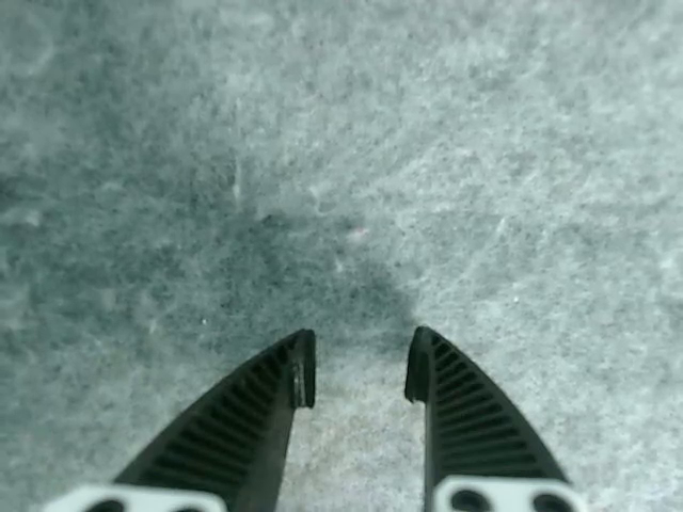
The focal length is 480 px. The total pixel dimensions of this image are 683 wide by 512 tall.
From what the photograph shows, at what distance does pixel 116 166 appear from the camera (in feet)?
0.43

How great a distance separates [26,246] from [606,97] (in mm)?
162

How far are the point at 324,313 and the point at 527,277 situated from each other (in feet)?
0.18

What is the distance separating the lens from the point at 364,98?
128 mm

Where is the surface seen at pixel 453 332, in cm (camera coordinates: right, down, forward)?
(2.8, 2.1, 13.3)

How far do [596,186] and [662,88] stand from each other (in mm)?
30

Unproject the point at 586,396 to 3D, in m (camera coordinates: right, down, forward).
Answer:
(0.065, 0.039, 0.133)

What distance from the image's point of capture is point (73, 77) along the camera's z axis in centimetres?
12.9

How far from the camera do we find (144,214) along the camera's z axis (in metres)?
0.13

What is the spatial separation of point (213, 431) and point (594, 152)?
0.11 meters

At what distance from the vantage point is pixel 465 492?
71 millimetres

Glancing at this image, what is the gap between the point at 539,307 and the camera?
5.18 inches

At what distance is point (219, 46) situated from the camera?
0.13m

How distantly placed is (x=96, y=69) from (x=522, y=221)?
0.12 metres

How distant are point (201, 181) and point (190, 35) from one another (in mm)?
38

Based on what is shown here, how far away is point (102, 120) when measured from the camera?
0.13m

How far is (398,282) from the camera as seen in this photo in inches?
5.20

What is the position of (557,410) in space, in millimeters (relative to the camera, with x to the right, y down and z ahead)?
(57, 43, 134)
